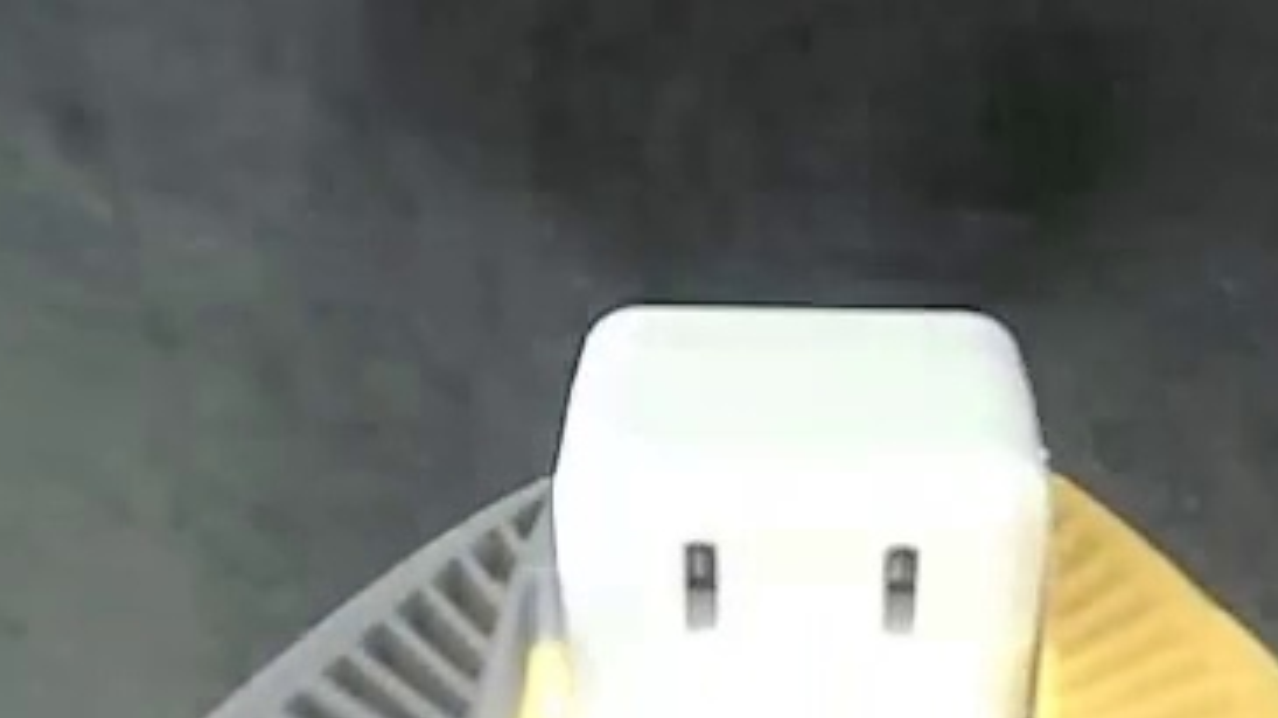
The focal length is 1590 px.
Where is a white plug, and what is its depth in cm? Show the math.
Location: (800, 495)
Edges: (572, 661), (1027, 661)
Span in pixels = 1027 - 572 = 455 px
Physical span ≈ 3.3 cm
Distance = focal length * physical span / span in pixels = 1590 * 3.3 / 455 = 11.5 cm
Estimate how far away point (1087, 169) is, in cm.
14.7
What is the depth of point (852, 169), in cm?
15.3
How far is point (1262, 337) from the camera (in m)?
0.149
